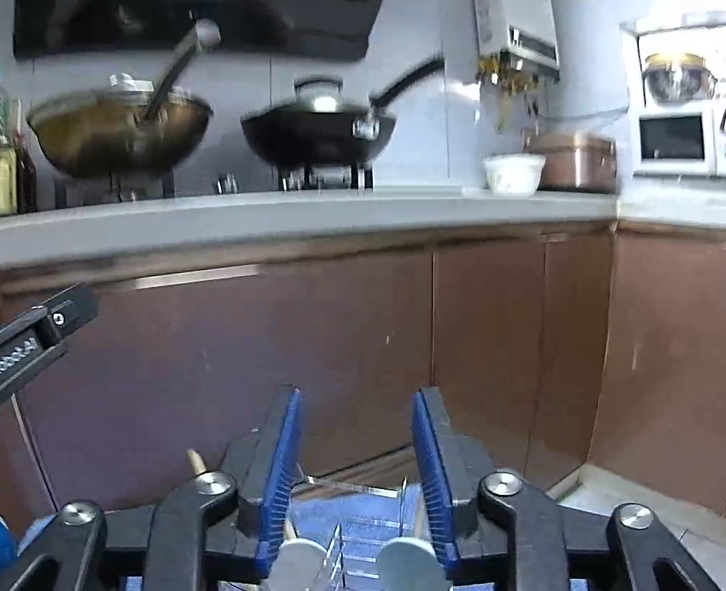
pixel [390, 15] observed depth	1170 millimetres
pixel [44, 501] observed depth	392 millimetres
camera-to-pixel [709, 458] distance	761 millimetres
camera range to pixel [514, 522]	70 millimetres
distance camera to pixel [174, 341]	462 millimetres
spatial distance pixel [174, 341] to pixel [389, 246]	302 millimetres
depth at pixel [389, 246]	597 millimetres
